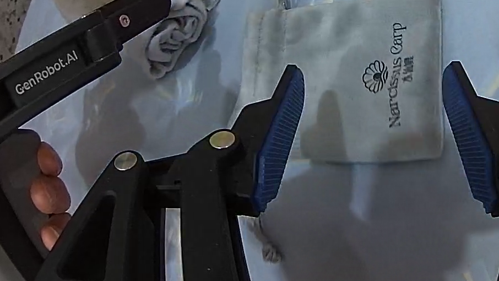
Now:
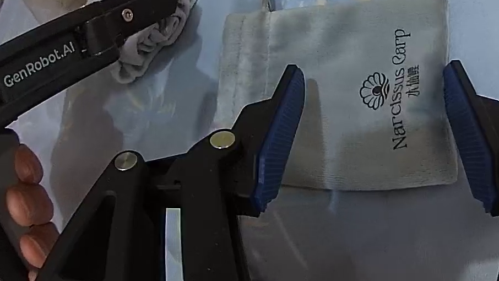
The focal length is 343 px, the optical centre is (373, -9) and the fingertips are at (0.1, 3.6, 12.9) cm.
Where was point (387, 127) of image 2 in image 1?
[385, 108]
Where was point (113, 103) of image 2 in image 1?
[143, 96]
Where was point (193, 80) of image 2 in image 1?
[219, 71]
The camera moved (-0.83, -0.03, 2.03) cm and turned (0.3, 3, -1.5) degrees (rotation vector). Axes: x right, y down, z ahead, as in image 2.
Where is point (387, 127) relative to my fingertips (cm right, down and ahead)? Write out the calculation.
In image 1: (385, 108)
Lens distortion: small
With the camera's turn undone = (385, 108) rotated by (-0.3, -3, 1.5) degrees = (364, 110)
Disparity in x = 364 - 387 = -23 px
Pixels from centre = 364 - 373 = -9 px
Depth = (focal length × move right - pixels from centre × move ahead) / disparity = (343 × (-0.83) - (-9) × 2.03) / (-23) = (-284.69 - (-18.27)) / (-23) = -266.42 / (-23) = 11.6 cm
Right of the camera ≈ 0.5 cm
Down from the camera ≈ 4.9 cm
From the fingertips = (right, down, depth) - fingertips = (0.5, 4.9, 11.6) - (0.1, 3.6, 12.9) = (0.4, 1.3, -1.3) cm
Between the fingers? yes
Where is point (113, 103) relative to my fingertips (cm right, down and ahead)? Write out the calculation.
In image 1: (143, 96)
Lens distortion: too large to triangulate
Depth ≈ 14.2 cm
Right of the camera ≈ -14.5 cm
Down from the camera ≈ 6.3 cm
From the fingertips = (right, down, depth) - fingertips = (-14.5, 6.3, 14.2) - (0.1, 3.6, 12.9) = (-14.6, 2.7, 1.3) cm
Between the fingers? no
